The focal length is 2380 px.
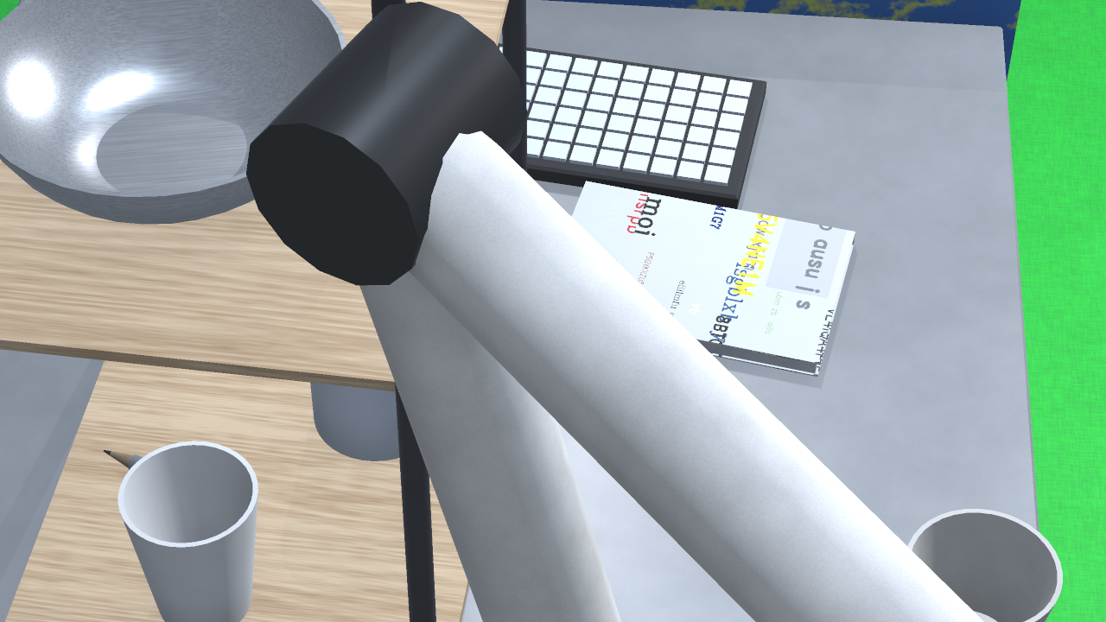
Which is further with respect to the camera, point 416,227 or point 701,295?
point 701,295

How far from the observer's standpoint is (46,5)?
1224 mm

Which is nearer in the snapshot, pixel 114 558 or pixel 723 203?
pixel 114 558

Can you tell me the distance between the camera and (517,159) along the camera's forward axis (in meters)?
1.420

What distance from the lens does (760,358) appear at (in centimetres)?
154.1

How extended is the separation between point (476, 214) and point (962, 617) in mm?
227

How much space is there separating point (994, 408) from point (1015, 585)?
0.578ft

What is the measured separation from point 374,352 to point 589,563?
16.1 cm

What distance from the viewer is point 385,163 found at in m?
0.862

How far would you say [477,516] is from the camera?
0.994 m

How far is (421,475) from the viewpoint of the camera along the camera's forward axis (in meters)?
1.143

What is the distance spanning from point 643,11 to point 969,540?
1.937 ft

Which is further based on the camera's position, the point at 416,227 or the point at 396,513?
the point at 396,513

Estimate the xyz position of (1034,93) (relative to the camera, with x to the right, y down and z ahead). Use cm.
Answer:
(54.9, -24.8, 271.4)

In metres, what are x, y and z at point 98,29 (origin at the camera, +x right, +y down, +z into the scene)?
(-0.237, -0.147, 1.243)

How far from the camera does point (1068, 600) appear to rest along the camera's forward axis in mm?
2199

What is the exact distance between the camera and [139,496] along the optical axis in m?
1.351
